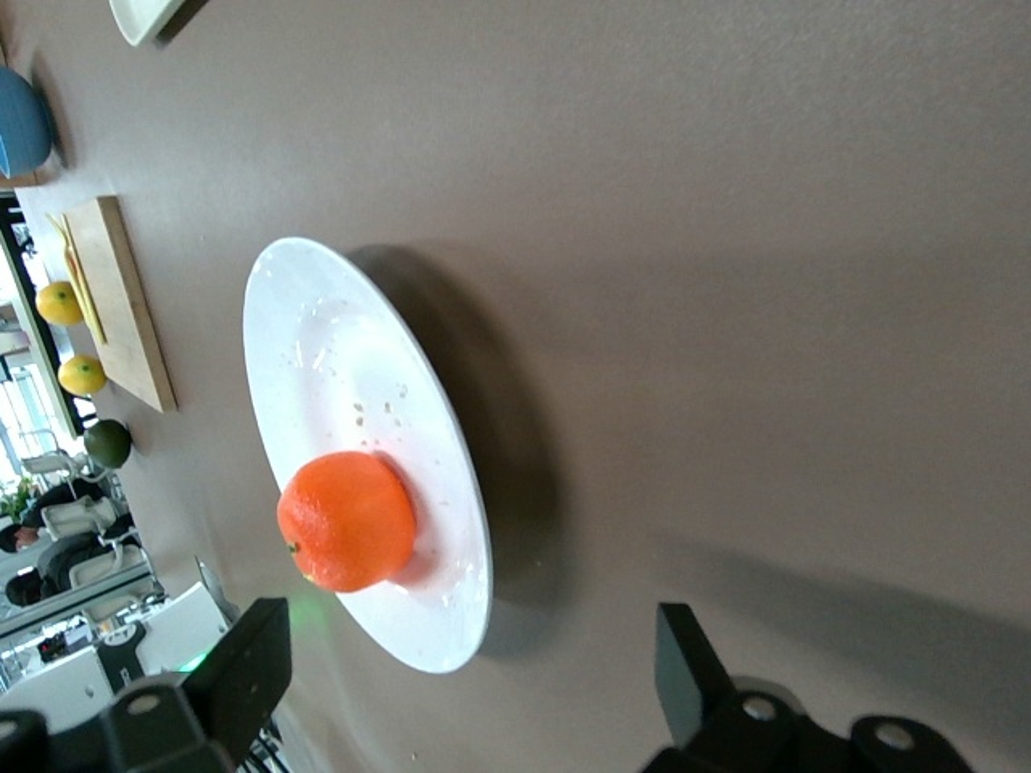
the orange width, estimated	6.4 centimeters
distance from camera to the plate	34.7 centimeters
